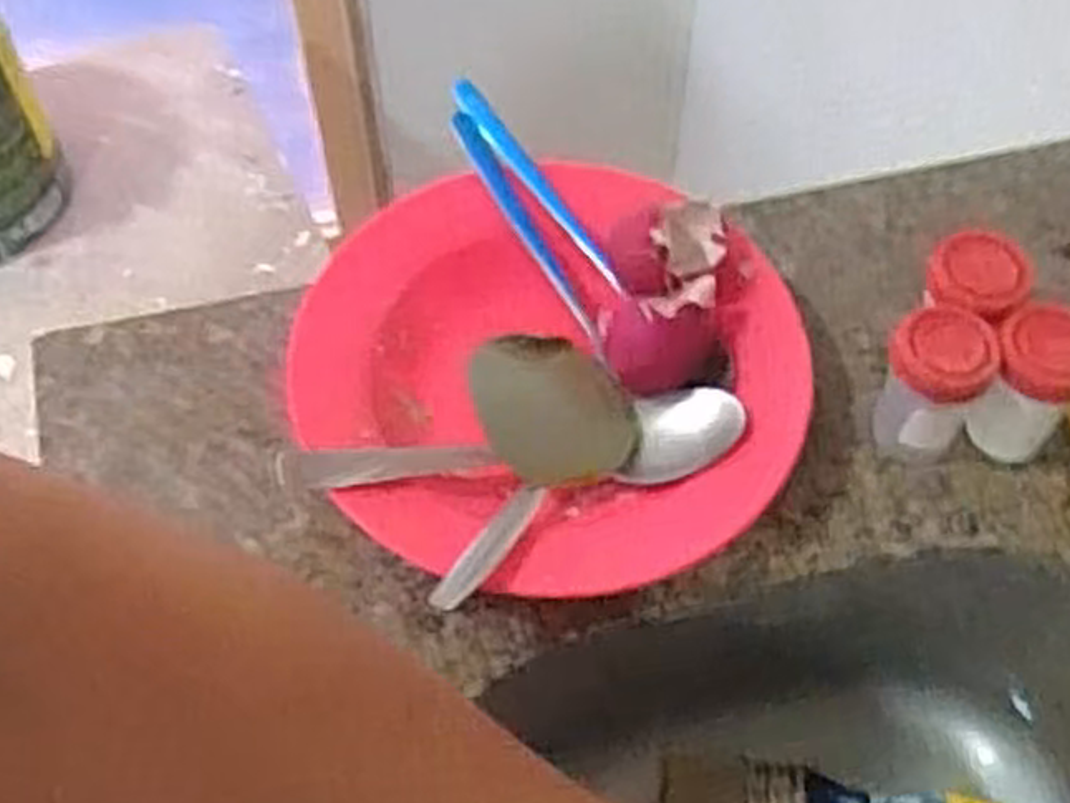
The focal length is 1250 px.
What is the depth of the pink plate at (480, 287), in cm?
55.0
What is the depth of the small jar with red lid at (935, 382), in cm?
54.5
